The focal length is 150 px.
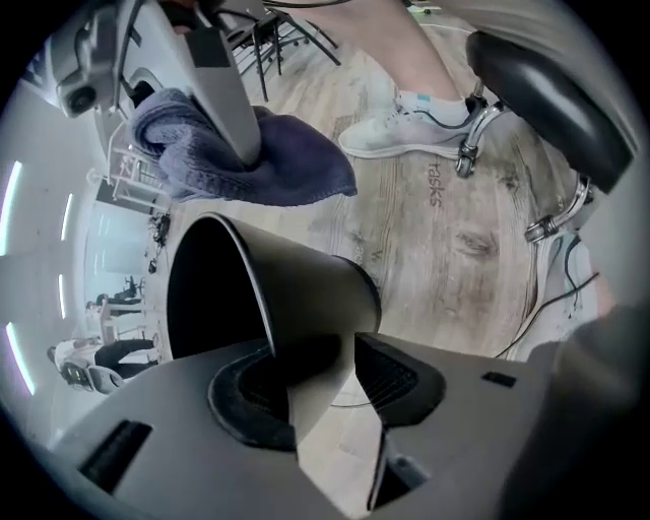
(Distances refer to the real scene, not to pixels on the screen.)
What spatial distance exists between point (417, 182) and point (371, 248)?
0.166 metres

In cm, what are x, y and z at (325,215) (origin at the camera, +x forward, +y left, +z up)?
(34.6, 0.2, 10.2)

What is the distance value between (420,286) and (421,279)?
0.013m

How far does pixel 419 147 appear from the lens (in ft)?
0.802

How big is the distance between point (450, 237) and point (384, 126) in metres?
0.243

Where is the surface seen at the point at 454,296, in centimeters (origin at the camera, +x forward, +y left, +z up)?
(21.2, -21.7, -6.2)

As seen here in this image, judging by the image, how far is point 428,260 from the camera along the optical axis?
0.241m

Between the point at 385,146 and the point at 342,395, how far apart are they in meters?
0.545

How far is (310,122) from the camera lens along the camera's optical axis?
0.421 metres

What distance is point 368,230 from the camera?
0.297 m

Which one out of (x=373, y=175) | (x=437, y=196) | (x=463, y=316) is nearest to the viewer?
(x=463, y=316)

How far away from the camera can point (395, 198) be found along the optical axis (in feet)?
0.913

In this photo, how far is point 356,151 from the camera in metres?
0.309

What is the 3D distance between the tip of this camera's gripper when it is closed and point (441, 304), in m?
0.220

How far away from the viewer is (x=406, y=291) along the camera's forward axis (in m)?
0.251

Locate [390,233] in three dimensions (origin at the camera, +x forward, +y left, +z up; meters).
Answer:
(0.276, -0.122, 0.051)

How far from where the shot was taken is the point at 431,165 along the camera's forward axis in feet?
0.819

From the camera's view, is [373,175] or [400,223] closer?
[400,223]

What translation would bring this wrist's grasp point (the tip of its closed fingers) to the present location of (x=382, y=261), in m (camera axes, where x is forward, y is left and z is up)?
(0.167, -0.097, 0.050)

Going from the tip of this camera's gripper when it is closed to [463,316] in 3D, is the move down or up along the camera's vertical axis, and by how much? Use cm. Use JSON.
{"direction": "down", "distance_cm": 4.3}

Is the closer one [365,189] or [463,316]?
[463,316]

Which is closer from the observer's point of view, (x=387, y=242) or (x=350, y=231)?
(x=387, y=242)

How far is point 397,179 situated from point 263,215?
0.382 meters

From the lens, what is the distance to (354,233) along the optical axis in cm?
30.9

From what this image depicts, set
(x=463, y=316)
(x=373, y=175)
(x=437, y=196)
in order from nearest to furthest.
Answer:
(x=463, y=316)
(x=437, y=196)
(x=373, y=175)

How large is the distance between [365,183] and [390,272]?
0.199m
